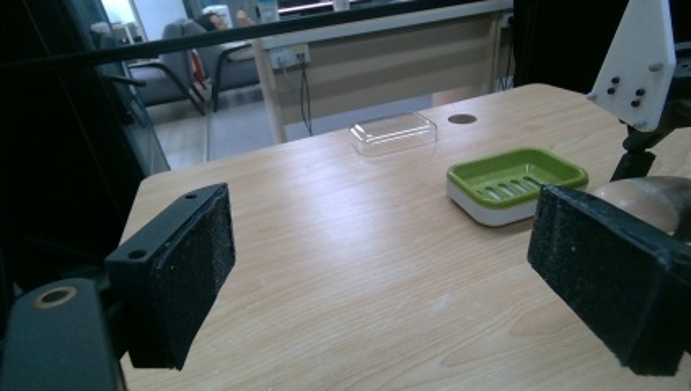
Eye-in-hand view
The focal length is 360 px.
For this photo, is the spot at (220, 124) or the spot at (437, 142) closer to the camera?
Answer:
The spot at (437, 142).
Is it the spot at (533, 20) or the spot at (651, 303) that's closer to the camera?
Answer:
The spot at (651, 303).
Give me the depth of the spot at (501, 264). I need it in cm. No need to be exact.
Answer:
About 32 centimeters.
